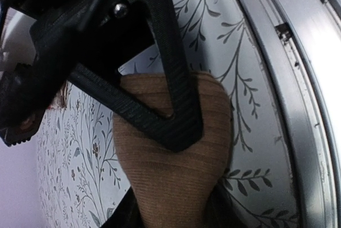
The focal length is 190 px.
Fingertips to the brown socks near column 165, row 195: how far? ~2.4 cm
